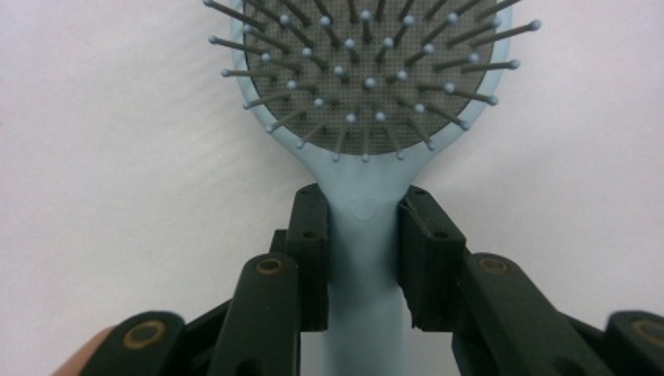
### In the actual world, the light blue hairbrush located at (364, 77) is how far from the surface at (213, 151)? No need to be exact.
7 centimeters.

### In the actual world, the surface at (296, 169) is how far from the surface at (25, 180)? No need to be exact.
10 centimeters.

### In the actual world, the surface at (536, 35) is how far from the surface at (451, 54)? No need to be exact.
7 centimeters.

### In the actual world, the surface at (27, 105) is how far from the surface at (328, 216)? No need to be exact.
12 centimeters.

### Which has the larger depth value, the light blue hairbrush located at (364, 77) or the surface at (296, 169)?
The surface at (296, 169).

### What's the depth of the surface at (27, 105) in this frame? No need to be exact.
12 centimeters.

